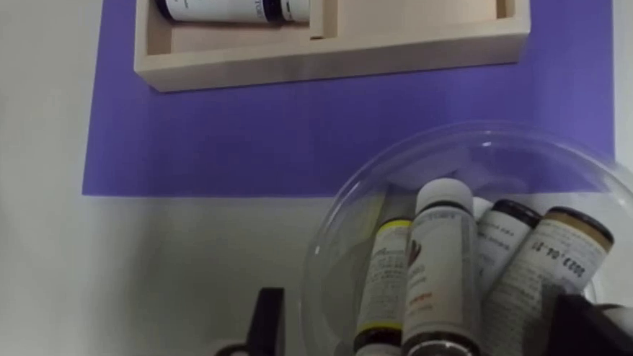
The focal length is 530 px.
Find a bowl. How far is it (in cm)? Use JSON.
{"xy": [486, 128], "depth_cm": 24.3}
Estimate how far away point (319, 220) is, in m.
0.255
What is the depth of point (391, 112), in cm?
25.4
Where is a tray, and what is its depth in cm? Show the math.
Position in the image: (327, 63)
Endpoints: (135, 41), (523, 41)
Apparent size = 523 - 135 = 388 px
Actual size ≈ 17.9 cm
Depth = focal length · actual size / apparent size = 530 · 17.9 / 388 = 24.5 cm
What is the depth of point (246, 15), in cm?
25.7
